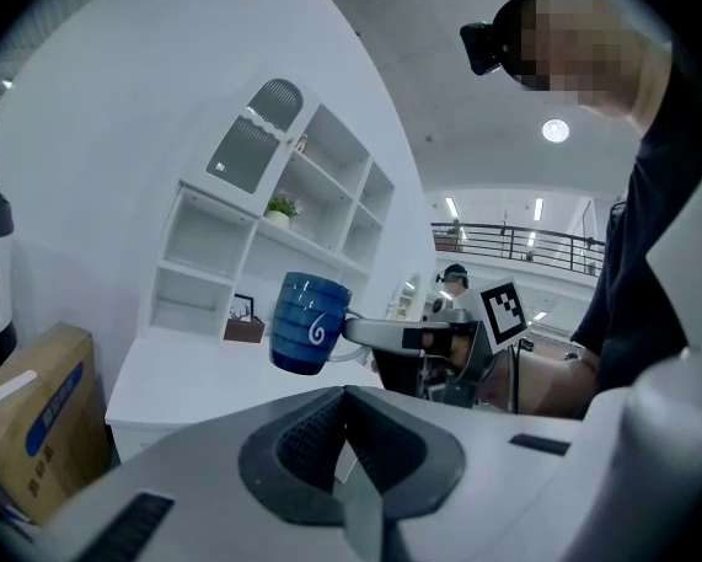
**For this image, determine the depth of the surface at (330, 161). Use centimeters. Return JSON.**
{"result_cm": 103.4}

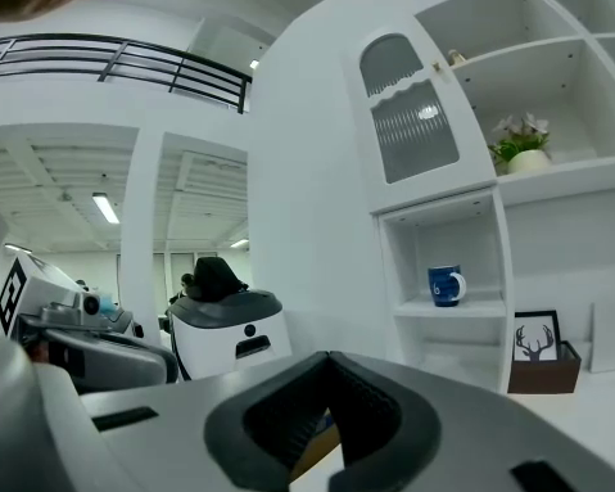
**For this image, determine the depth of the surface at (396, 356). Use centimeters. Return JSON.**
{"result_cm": 43.3}

